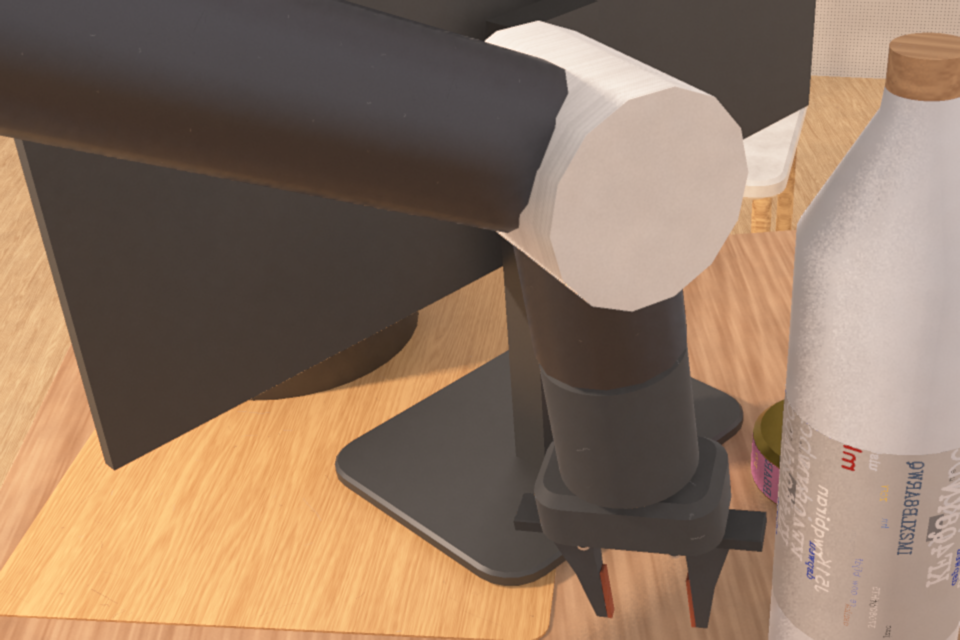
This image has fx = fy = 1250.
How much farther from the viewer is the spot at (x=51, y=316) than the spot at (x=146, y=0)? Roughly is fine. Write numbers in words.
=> Two hundred twenty-four centimetres
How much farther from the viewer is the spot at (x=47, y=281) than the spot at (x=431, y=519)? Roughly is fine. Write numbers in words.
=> One hundred ninety-four centimetres
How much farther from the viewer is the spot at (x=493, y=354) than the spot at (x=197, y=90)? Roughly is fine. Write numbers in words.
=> Fifty-nine centimetres
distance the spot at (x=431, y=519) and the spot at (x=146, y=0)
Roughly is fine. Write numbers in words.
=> Forty-seven centimetres
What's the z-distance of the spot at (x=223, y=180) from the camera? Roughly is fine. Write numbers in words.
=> Fifty-four centimetres
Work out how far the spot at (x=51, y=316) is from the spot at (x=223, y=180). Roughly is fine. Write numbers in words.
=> Two hundred eleven centimetres
